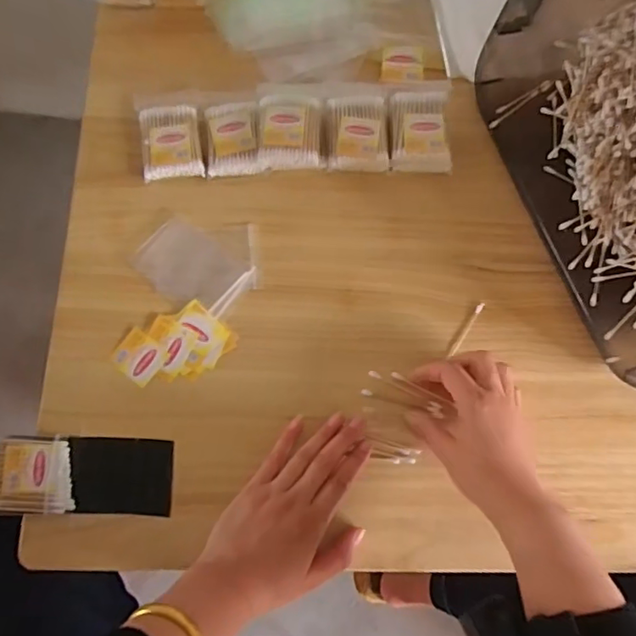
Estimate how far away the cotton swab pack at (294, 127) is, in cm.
54.4
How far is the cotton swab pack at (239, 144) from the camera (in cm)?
54.7
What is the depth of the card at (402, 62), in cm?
56.9
